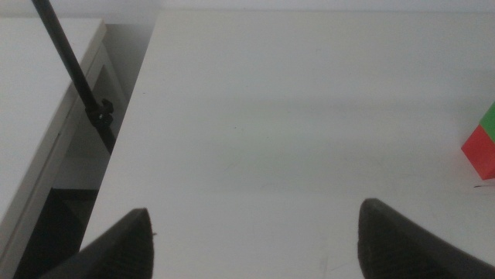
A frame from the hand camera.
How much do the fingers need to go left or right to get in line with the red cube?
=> 10.7 inches to the right
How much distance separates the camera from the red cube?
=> 16.2 inches
